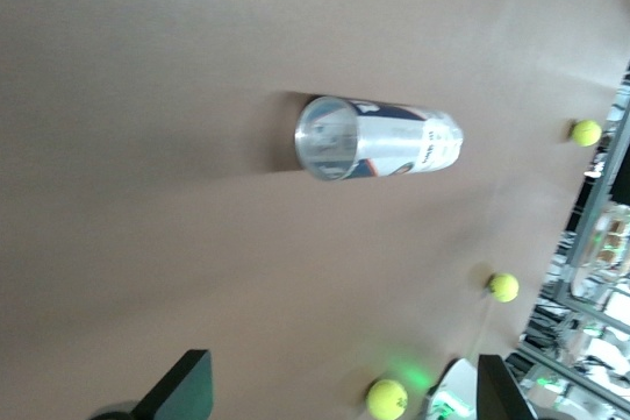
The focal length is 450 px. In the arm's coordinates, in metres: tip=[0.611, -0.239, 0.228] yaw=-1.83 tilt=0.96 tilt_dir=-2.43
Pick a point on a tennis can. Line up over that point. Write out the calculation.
Tennis can: pixel (376, 140)
Going straight down, the gripper lands at: (83, 182)
Offset right in the picture: about 0.219 m
Offset up in the picture: about -0.029 m (measured parallel to the ground, though from here the point appears above the landing spot)
Picture right, in the arm's axes = (cos(yaw), sin(yaw)) = (cos(-1.83), sin(-1.83)) = (-0.256, -0.967)
Picture up, in the arm's axes = (-sin(yaw), cos(yaw)) = (0.967, -0.256)
Move = offset right * picture right + offset up * picture up = 0.219 * (-0.256, -0.967) + (-0.029) * (0.967, -0.256) = (-0.084, -0.204) m
Target = tip + move = (0.611, -0.239) + (-0.084, -0.204) = (0.527, -0.443) m
Length of the move = sqrt((-0.084)^2 + (-0.204)^2) = 0.221 m
Lined up before moving (within 0.02 m)? 0.221 >= 0.02, so no
